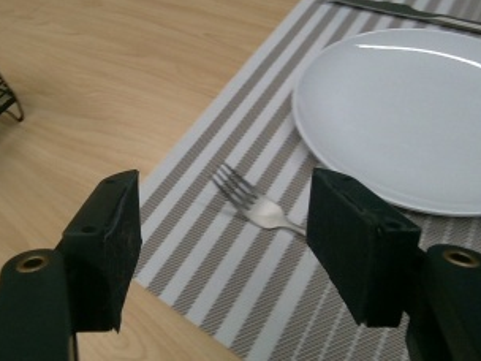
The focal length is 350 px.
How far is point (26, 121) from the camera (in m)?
0.354
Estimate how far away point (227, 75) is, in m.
0.351
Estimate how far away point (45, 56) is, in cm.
41.6
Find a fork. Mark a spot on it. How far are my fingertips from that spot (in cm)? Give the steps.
Where the fingertips would meet: pixel (224, 190), depth: about 11.2 cm
Fork: pixel (253, 201), depth: about 25.9 cm
Forward = object depth - fingertip depth = 25.9 - 11.2 = 14.7 cm
Right of the fingertips: about 3.4 cm
Down from the fingertips: about 1.7 cm
Total distance = sqrt(forward^2 + right^2 + down^2) = sqrt(14.7^2 + 3.4^2 + 1.7^2) = 15.2 cm
